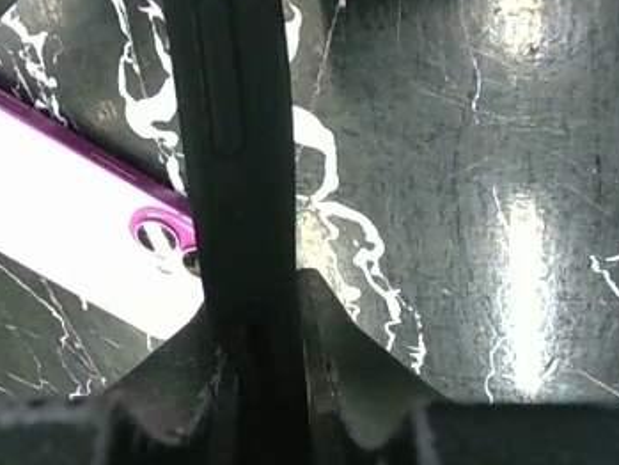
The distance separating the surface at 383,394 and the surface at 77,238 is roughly 7.4in.
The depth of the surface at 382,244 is 8.9in.
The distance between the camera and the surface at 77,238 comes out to 9.7in.
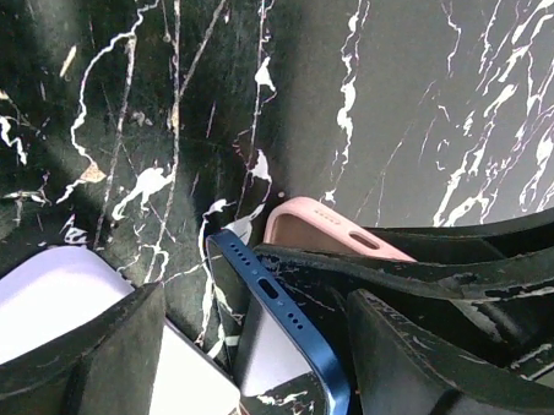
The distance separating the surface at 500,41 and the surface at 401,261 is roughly 5.0in.
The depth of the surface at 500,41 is 8.4in.
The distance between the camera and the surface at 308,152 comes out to 7.0in.
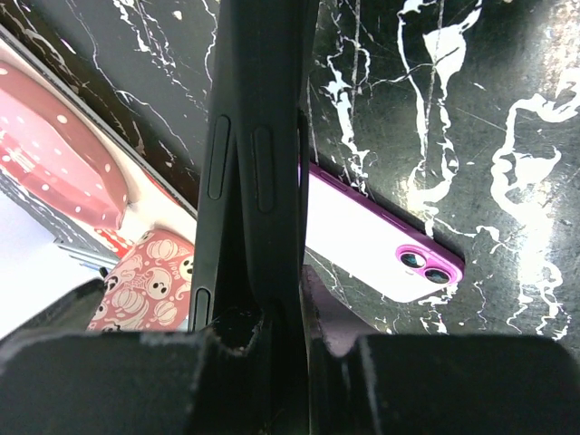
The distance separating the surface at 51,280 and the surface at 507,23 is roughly 32.1in.
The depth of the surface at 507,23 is 4.4in.
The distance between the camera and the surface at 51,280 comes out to 27.2in.
